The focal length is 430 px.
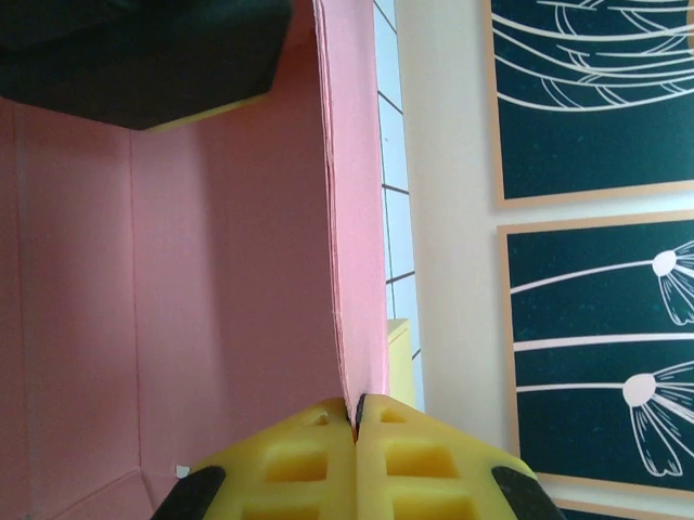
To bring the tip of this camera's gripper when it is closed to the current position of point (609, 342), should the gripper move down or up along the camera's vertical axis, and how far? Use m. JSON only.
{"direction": "down", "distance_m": 0.058}

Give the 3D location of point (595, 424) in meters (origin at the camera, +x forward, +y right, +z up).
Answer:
(0.515, 0.303, -0.194)

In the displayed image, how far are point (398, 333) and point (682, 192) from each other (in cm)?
38.1

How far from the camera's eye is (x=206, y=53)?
0.282 feet

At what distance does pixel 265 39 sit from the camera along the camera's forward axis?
0.286 feet

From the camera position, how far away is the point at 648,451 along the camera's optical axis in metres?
0.497

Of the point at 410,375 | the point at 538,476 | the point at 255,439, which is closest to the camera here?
the point at 255,439

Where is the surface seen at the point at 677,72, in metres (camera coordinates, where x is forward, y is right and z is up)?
(0.461, 0.359, 0.209)

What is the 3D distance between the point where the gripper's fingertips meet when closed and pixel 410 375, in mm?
264

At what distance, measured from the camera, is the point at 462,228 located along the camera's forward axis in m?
0.555

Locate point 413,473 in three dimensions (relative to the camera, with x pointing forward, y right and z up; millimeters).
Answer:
(71, 11, -35)

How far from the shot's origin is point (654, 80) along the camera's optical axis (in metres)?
0.469

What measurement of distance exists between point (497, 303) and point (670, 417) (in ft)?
0.743

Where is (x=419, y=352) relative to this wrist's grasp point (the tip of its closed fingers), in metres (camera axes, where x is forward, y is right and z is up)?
(0.453, 0.090, -0.078)

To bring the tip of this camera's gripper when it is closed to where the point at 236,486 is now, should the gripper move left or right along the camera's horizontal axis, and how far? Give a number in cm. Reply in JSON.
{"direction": "left", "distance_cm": 1.7}

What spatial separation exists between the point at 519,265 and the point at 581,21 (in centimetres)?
29.3

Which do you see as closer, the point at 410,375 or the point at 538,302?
the point at 410,375

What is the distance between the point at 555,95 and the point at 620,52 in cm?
7.7

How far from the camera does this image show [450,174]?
55.6cm

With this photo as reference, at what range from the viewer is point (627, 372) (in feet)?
1.636

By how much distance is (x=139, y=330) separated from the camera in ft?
0.598

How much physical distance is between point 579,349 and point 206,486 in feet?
1.814

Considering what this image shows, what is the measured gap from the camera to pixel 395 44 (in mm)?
524

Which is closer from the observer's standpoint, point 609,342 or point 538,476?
point 609,342

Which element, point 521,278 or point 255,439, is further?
point 521,278

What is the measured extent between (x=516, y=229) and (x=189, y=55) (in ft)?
1.672

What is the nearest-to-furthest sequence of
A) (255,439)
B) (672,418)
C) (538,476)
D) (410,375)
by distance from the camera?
(255,439)
(410,375)
(672,418)
(538,476)
